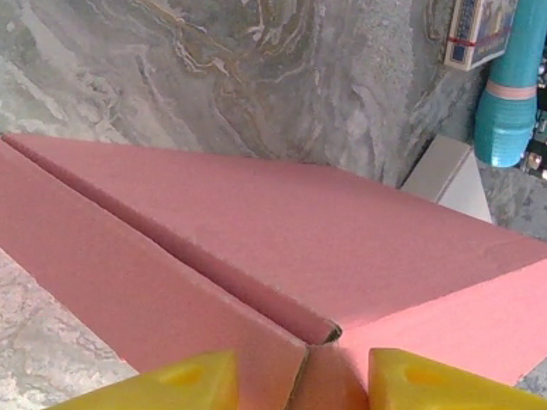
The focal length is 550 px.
The distance from the camera to the point at (456, 326) is 13.2 cm.
The distance from the camera to the pink paper box at (298, 242) is 14.3 cm.
The distance from the camera to the point at (540, 18) is 37.4 cm.
The distance from the camera to the point at (388, 75) is 32.1 cm.
The distance from the camera to the point at (512, 201) is 64.6 cm.
The distance from the camera to the point at (301, 274) is 11.9 cm.
In this image, the depth of the point at (400, 301) is roughly 11.7 cm.
